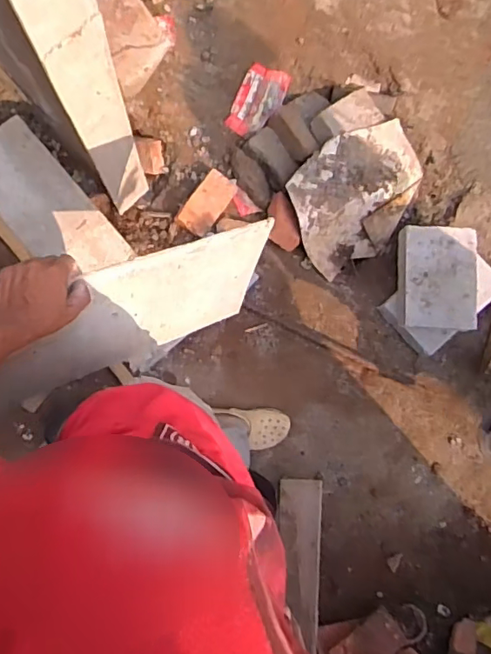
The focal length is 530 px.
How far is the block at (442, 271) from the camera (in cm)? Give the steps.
Edges: (437, 226), (437, 328)
Physical size ≈ 29.3 cm
Size in pixels = 328 − 226 = 102 px
Distance = focal length × physical size ÷ size in pixels = 530 × 29.3 ÷ 102 = 152.2 cm
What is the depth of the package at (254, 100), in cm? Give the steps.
Edges: (274, 69), (243, 137)
Physical size ≈ 23.2 cm
Size in pixels = √((274 − 243)² + (137 − 69)²) = 75 px
Distance = focal length × physical size ÷ size in pixels = 530 × 23.2 ÷ 75 = 163.9 cm
